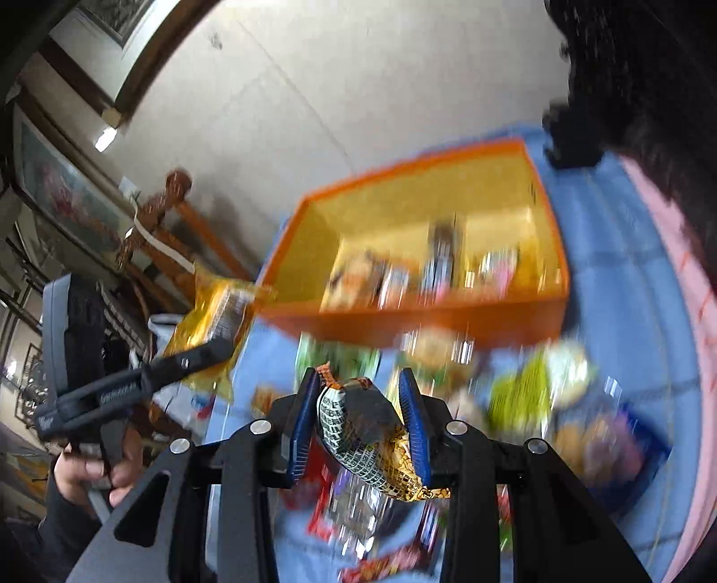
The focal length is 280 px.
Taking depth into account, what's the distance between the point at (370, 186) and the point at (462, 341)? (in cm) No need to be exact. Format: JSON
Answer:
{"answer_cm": 26}
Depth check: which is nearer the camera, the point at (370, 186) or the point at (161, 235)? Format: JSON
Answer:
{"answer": "point at (370, 186)"}
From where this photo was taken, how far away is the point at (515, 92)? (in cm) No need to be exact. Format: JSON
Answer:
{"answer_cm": 30}
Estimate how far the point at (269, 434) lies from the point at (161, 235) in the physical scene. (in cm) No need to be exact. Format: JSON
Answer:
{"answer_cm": 72}
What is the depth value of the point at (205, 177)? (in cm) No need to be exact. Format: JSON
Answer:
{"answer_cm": 55}
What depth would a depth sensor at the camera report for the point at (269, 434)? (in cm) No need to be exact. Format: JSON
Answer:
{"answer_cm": 7}
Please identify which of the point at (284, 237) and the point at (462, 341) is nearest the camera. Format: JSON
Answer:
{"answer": "point at (462, 341)"}
